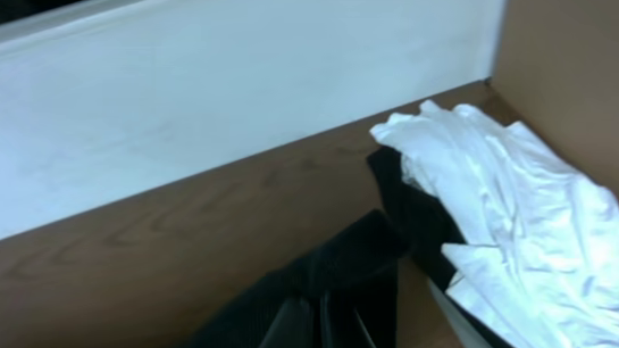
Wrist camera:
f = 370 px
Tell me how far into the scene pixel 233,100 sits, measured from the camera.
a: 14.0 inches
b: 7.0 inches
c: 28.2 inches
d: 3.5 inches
c
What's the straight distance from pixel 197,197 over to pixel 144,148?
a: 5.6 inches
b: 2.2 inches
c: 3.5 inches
a
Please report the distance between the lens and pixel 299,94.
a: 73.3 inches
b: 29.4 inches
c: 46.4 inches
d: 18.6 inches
b
